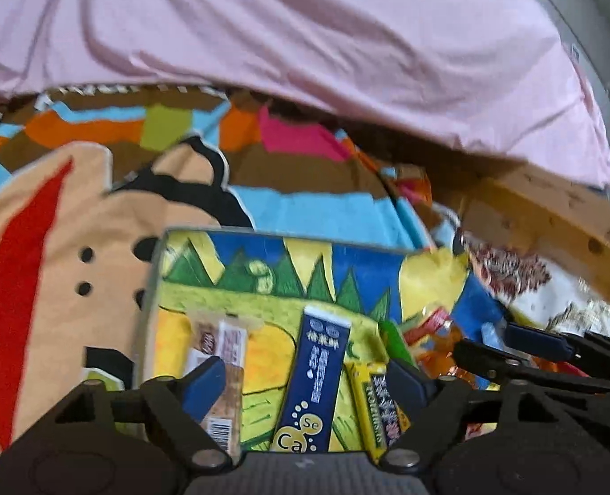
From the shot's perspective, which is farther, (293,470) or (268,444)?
(268,444)

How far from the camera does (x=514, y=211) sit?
555mm

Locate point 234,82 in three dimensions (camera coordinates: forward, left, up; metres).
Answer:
(0.452, 0.107, 0.255)

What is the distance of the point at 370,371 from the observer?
0.829 feet

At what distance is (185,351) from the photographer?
0.234 m

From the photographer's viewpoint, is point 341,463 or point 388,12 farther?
point 388,12

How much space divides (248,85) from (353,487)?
1.693 feet

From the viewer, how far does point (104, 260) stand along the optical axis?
253 mm

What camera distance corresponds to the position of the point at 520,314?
14.76 inches

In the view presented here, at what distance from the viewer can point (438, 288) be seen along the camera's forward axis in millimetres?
382

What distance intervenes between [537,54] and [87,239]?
0.857m

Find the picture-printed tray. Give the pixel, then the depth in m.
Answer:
(232, 258), 0.320 m

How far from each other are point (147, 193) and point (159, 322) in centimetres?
13.2

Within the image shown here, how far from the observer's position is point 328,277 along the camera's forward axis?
13.71 inches

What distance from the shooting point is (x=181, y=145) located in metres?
0.347

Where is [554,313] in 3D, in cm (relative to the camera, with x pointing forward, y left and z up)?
(35.5, -34.7, -8.1)

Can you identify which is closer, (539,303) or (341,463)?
(341,463)

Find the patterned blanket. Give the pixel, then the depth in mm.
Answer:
(37,241), 215 mm

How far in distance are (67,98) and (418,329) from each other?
53.4 cm
